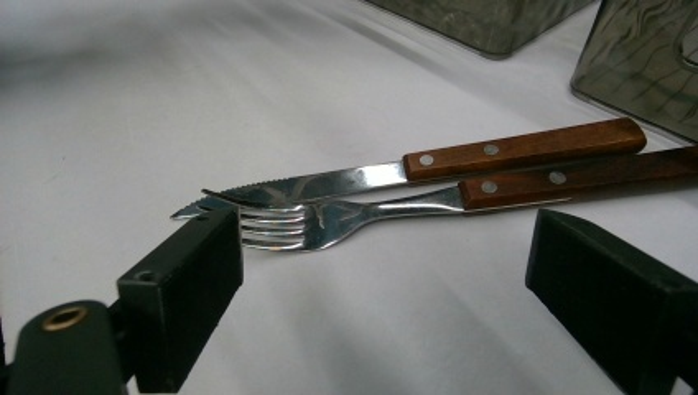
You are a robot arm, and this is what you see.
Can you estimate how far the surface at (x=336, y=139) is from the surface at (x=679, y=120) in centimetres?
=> Approx. 14.8 centimetres.
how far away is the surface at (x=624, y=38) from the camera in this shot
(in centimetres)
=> Approx. 14.9 centimetres.
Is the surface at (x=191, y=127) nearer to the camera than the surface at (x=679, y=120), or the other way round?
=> The surface at (x=679, y=120).
